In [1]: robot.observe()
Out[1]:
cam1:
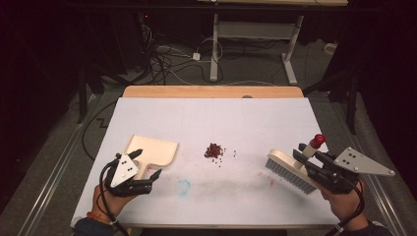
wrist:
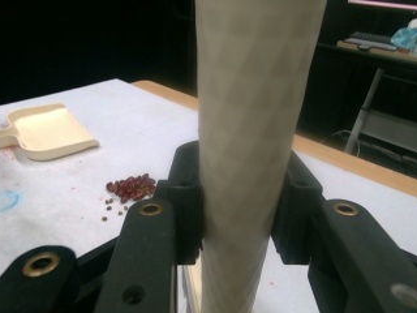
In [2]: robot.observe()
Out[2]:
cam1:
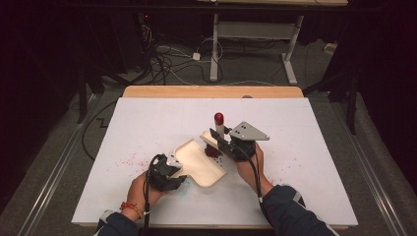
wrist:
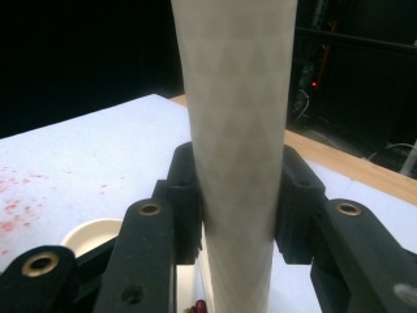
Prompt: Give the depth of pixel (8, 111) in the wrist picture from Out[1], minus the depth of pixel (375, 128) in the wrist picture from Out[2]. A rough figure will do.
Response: -104 cm

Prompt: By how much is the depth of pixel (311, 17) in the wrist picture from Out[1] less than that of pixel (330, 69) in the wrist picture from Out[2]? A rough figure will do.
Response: 170 cm

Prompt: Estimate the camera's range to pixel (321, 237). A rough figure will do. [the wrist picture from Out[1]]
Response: Roughly 7 cm

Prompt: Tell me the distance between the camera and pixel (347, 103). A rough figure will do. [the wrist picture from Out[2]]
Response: Roughly 170 cm

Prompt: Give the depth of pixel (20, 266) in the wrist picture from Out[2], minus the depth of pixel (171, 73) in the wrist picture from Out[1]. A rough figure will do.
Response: -154 cm

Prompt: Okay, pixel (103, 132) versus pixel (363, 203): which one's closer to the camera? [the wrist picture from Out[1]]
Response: Pixel (363, 203)

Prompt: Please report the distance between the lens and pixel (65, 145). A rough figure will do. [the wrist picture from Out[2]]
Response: Roughly 39 cm

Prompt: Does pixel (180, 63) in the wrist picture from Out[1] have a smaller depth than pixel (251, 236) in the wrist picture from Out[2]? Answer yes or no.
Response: No

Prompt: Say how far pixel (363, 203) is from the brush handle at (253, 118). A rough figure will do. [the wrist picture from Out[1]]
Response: Roughly 39 cm

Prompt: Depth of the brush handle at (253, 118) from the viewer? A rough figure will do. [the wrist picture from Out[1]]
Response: Roughly 6 cm

